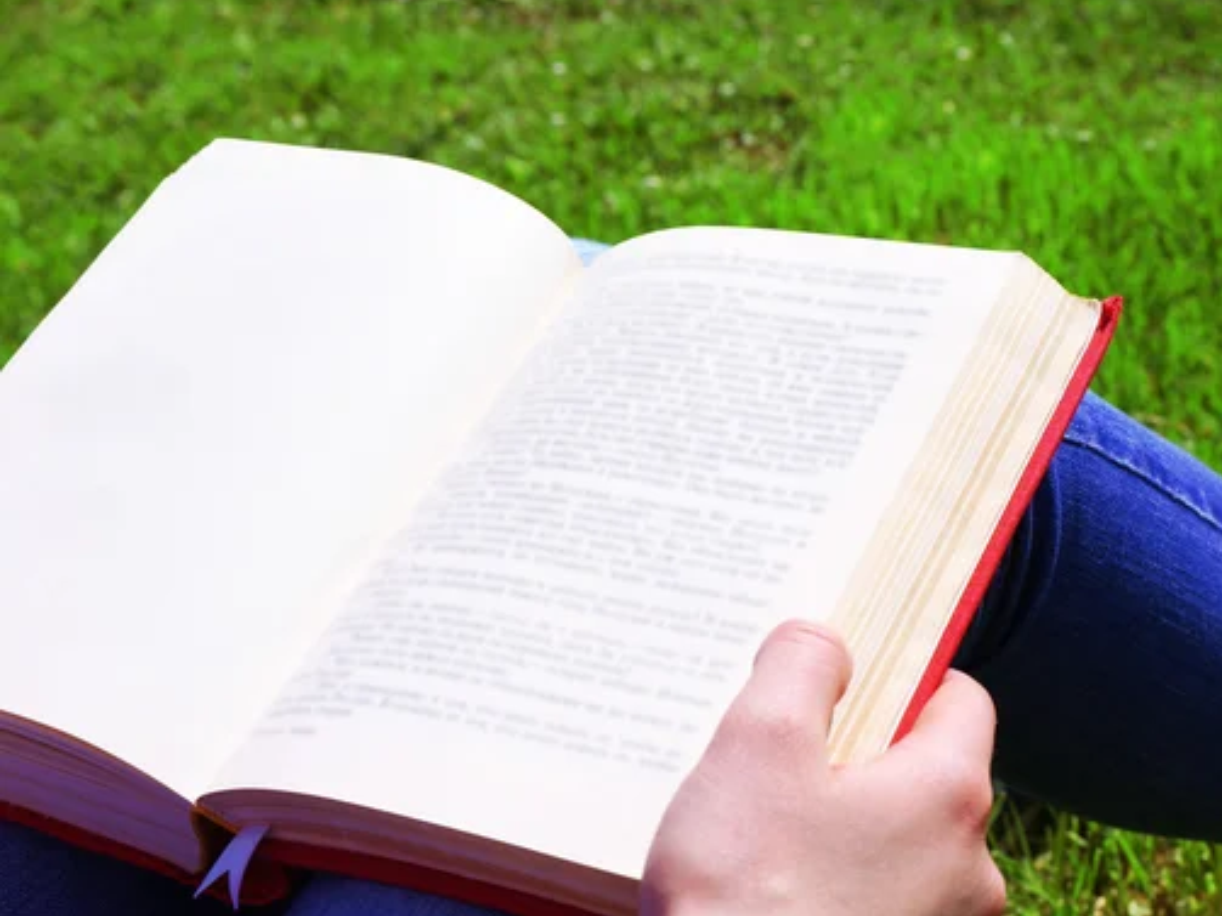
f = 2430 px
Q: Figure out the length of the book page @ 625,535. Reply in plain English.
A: Roughly 20.4 cm at its longest.
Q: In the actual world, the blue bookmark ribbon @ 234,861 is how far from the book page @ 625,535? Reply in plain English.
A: Around 11.8 cm.
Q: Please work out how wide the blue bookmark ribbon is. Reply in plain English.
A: Roughly 0.7 cm.
